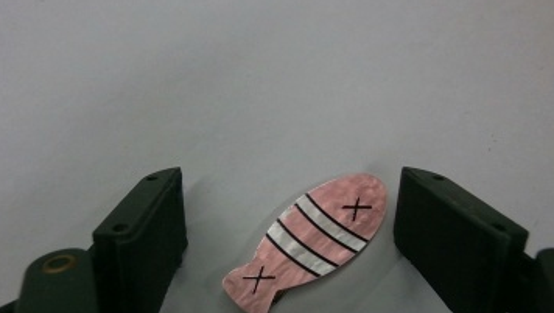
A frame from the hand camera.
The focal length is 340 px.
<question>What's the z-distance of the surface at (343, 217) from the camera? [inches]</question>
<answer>4.1 in.</answer>
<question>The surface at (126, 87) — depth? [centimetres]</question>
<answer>12.1 cm.</answer>
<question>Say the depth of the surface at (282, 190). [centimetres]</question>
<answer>11.1 cm.</answer>
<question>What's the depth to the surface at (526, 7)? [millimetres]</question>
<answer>144 mm.</answer>
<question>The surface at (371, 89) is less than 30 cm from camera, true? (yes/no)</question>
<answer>Yes.</answer>
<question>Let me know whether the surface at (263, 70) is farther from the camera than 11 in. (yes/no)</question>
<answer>No.</answer>
